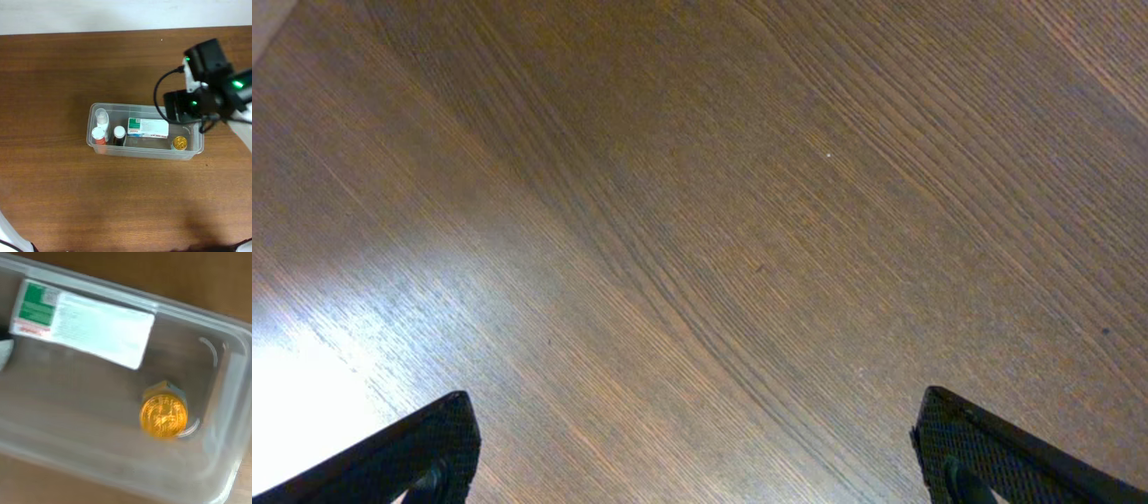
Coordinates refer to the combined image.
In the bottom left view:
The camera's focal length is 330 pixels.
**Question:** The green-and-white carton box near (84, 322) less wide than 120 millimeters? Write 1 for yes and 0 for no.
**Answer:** 1

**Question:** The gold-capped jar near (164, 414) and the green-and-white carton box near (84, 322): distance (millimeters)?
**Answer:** 107 millimeters.

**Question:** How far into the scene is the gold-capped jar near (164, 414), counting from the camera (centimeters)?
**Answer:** 26.9 centimeters.

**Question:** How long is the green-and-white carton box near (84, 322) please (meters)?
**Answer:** 0.124 meters.

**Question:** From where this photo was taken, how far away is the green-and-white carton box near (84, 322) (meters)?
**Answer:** 0.291 meters.

